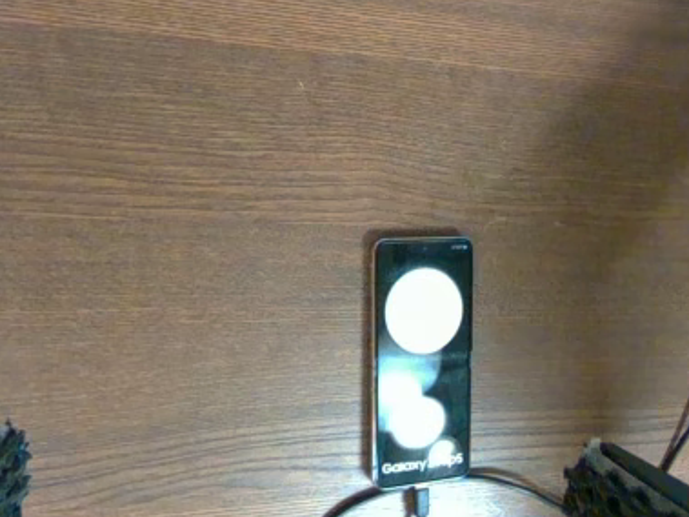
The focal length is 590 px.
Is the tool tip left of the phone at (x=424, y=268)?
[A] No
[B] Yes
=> B
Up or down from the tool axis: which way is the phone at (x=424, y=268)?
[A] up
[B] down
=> B
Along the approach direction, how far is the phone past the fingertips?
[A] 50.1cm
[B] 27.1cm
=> B
